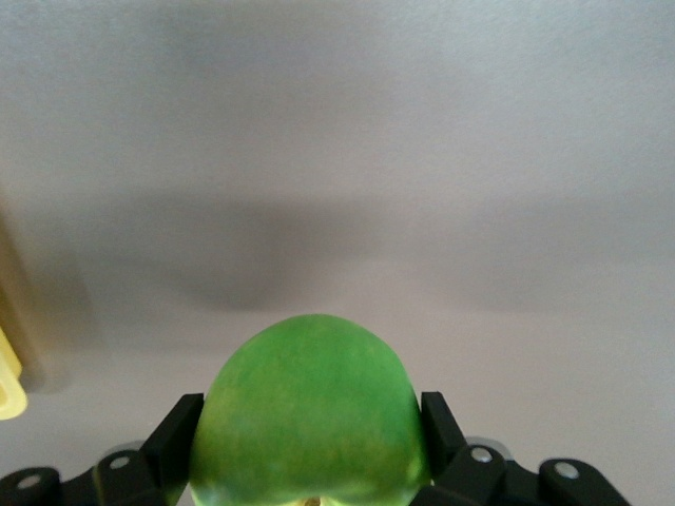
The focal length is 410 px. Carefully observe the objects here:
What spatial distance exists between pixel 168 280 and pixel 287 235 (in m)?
0.10

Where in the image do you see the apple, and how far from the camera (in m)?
[310, 401], 0.117 m

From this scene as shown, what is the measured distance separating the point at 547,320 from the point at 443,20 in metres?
0.22

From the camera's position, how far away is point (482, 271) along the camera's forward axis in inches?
11.05

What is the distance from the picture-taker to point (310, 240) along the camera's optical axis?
273mm

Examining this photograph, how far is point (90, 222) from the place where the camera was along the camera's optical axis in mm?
272

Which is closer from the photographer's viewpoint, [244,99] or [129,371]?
[244,99]

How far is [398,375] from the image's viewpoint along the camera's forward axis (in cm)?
13.8

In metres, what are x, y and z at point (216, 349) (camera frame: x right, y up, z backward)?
(-0.100, -0.077, -0.332)

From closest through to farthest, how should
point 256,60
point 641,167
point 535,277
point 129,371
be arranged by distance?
point 256,60
point 641,167
point 535,277
point 129,371

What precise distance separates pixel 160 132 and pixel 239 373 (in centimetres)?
17.0

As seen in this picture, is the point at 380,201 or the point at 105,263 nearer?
the point at 380,201

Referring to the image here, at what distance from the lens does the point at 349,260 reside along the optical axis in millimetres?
281

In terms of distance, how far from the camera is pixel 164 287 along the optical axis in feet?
0.98

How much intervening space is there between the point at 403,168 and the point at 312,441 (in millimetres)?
173

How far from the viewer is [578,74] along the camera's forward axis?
21.2cm

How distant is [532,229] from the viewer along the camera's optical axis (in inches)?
10.31

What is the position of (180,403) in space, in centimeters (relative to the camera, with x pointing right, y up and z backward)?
(-5.5, -5.2, -14.1)
